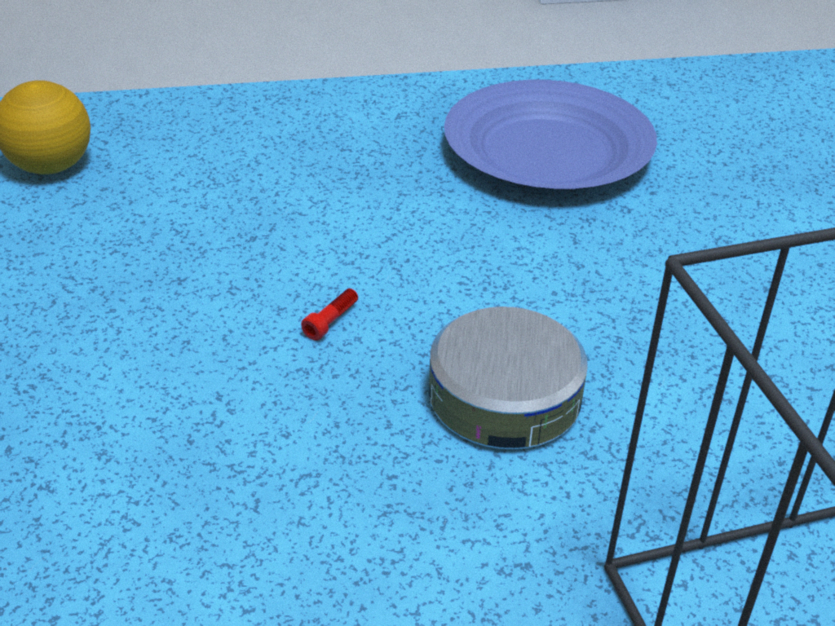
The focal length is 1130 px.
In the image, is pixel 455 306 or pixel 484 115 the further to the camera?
pixel 484 115

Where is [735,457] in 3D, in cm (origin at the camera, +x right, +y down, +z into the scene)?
(16.9, 7.7, 60.0)

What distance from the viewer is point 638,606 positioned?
526 millimetres

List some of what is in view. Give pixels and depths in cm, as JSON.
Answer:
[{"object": "bolt", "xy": [328, 315], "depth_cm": 66.6}, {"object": "can", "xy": [506, 377], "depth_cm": 59.3}]

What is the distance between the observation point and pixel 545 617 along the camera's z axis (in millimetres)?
520

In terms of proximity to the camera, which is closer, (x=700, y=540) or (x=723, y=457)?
(x=723, y=457)

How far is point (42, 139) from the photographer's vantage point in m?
0.76

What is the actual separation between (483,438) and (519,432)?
20 millimetres

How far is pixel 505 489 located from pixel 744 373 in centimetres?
16.9

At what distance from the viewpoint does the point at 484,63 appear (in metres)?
2.79

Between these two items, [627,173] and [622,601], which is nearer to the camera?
[622,601]

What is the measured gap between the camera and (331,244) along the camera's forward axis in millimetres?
740

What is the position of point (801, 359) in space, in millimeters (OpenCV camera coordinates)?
(224, 27, 662)

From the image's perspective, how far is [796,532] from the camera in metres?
0.56

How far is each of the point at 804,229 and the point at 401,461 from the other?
347mm

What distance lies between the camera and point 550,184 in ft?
2.53

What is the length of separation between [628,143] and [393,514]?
38.0 centimetres

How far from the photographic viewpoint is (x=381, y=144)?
32.97 inches
